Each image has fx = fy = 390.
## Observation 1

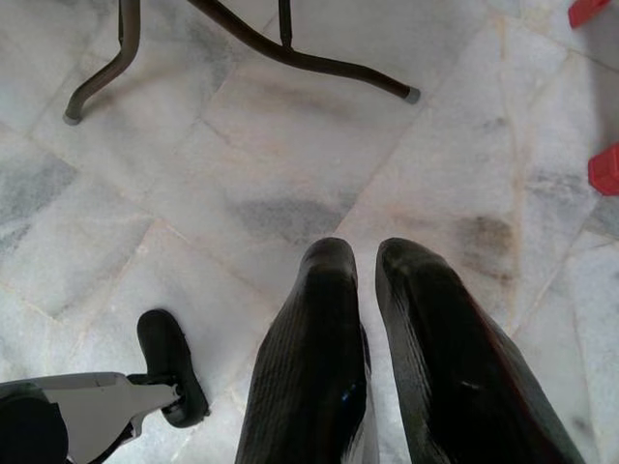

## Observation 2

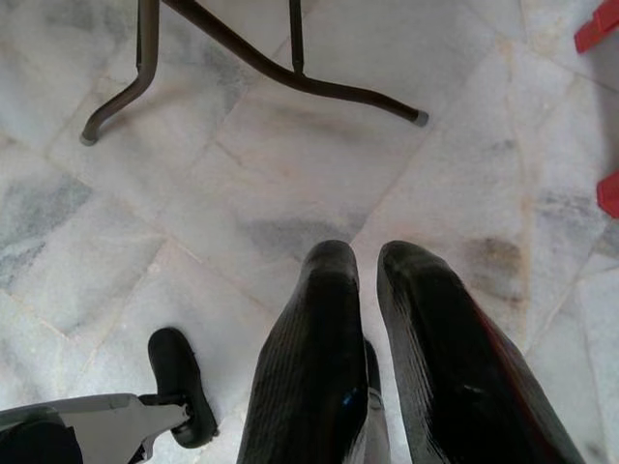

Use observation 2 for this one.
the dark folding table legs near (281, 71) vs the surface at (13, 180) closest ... dark folding table legs near (281, 71)
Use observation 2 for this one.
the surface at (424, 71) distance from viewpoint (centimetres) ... 72
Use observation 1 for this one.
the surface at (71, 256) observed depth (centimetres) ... 70
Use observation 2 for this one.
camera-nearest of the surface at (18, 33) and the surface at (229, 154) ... surface at (229, 154)
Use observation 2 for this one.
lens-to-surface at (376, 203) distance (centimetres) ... 68
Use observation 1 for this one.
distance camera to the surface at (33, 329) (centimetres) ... 69
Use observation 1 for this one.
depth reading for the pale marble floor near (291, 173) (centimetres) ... 68
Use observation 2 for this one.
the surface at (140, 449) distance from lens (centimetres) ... 45
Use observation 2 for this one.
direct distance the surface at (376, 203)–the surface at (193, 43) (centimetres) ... 49
